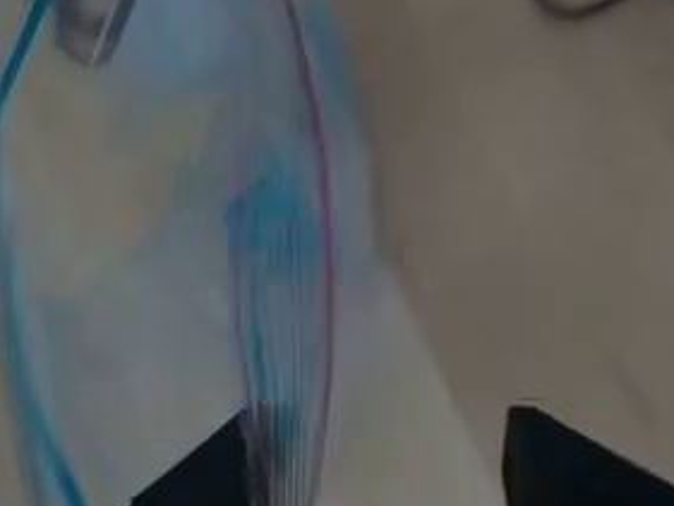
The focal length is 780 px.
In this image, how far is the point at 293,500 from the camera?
9.45 inches

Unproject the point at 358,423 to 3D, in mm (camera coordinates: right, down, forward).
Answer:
(6, 53, 238)

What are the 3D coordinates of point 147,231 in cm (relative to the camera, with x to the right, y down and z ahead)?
(-6.2, -0.7, 25.4)

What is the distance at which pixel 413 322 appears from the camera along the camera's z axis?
235mm

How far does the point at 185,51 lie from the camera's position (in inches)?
9.94

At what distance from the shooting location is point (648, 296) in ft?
0.724

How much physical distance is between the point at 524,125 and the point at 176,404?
13.9 centimetres

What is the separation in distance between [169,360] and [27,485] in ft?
0.232

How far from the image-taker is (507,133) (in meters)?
0.230

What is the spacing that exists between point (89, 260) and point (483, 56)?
0.141 m

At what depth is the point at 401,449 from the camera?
234mm

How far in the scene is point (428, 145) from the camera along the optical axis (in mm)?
235

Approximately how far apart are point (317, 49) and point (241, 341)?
94 mm

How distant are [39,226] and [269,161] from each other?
85mm

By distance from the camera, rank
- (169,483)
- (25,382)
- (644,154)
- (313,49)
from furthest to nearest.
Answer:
(25,382) → (313,49) → (644,154) → (169,483)

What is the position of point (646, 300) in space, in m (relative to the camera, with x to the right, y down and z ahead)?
(0.087, 0.014, 0.221)

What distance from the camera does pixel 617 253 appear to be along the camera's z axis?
223 mm

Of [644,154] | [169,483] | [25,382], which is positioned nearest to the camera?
[169,483]

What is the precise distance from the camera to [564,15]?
227mm

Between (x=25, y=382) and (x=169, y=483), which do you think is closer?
(x=169, y=483)

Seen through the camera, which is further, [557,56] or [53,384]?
[53,384]

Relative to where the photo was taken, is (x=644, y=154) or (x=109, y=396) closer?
(x=644, y=154)

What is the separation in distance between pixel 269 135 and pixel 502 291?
0.282 feet
